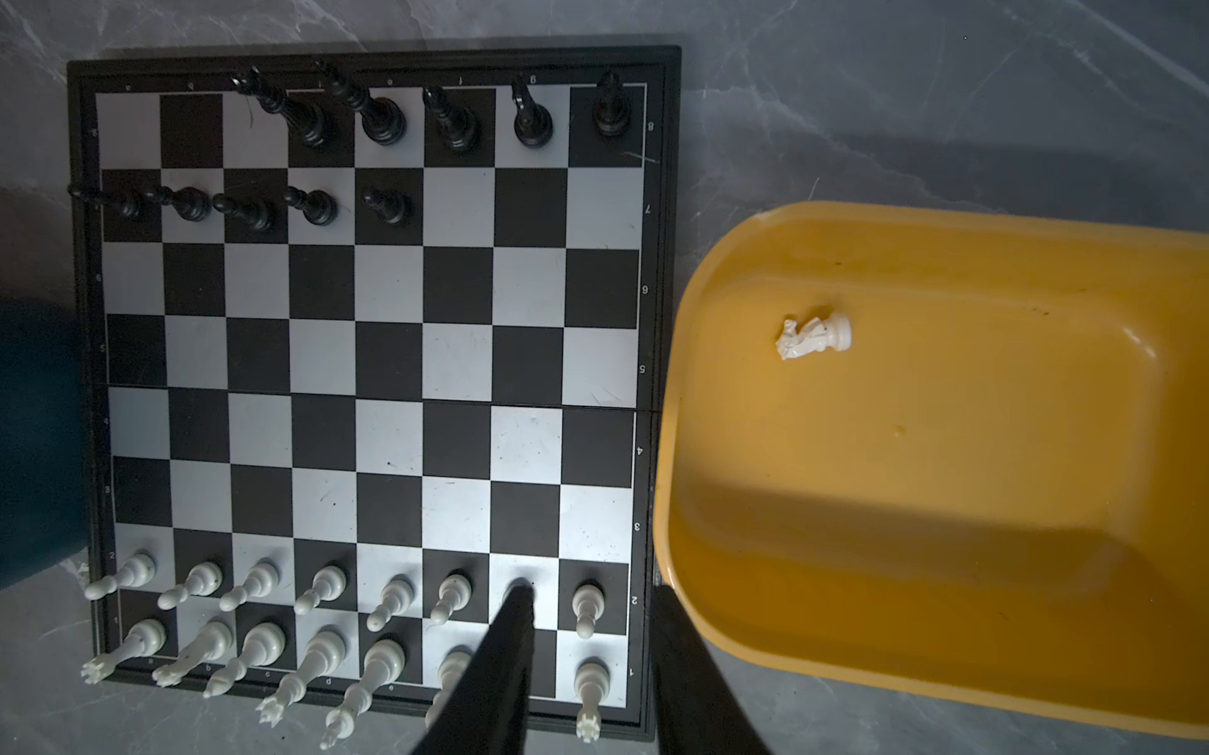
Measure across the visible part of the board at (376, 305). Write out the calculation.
Actual size ~ 31.5 cm
Opposite edges: (373, 53), (383, 710)
Apparent size = sqrt((383 - 373)**2 + (710 - 53)**2) = 657 px
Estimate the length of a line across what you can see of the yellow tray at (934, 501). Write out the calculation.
Actual size ~ 16.2 cm
Opposite edges: (925, 694), (965, 213)
Apparent size = sqrt((965 - 925)**2 + (694 - 213)**2) = 483 px
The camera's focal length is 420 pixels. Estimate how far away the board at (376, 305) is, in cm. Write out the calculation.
Distance = focal length * actual size / apparent size = 420 * 31.5 / 657 = 20.1 cm
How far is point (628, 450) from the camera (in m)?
0.207
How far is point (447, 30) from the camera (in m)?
0.224
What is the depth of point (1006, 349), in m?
0.205
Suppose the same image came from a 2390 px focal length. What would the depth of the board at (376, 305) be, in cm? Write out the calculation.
Distance = focal length * actual size / apparent size = 2390 * 31.5 / 657 = 114.6 cm
